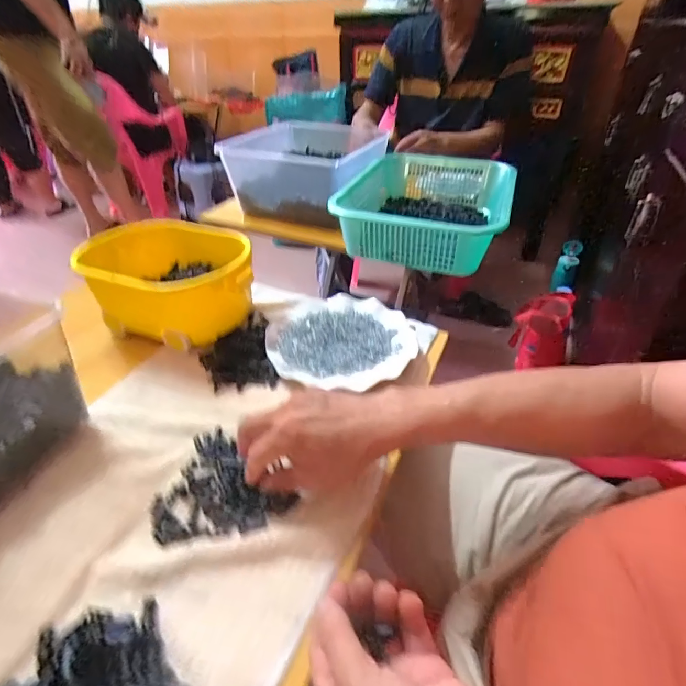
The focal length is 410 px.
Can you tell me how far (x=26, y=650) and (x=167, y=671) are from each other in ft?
0.338

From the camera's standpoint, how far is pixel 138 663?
0.266 metres

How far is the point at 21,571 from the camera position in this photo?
1.050 ft

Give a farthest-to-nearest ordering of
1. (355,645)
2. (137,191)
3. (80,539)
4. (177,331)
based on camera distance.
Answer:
1. (137,191)
2. (177,331)
3. (80,539)
4. (355,645)

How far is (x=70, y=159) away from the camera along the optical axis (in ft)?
5.968

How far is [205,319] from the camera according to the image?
0.504m

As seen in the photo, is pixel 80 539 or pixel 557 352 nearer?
pixel 80 539

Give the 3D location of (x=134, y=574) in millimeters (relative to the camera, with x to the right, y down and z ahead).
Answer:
(-160, 178, 313)

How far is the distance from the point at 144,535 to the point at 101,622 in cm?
6.4

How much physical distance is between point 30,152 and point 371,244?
7.782 feet

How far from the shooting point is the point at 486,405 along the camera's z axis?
1.137 feet

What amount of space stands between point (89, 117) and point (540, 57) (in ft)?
5.779

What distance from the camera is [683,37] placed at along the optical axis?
945mm

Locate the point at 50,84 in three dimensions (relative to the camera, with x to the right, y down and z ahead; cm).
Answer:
(-111.6, -98.5, 155.5)

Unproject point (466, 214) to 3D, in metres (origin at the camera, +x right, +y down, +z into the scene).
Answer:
(0.269, -0.278, 0.885)

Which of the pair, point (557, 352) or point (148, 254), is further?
point (557, 352)

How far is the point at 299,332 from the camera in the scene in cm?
52.7

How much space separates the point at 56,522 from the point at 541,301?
1150 millimetres

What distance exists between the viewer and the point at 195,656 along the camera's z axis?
274mm

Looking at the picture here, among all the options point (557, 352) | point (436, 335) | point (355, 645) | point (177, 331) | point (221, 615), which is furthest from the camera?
point (557, 352)

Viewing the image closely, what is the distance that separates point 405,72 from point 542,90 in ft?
1.976

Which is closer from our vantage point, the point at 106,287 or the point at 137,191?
the point at 106,287

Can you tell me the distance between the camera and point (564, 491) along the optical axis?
16.49 inches
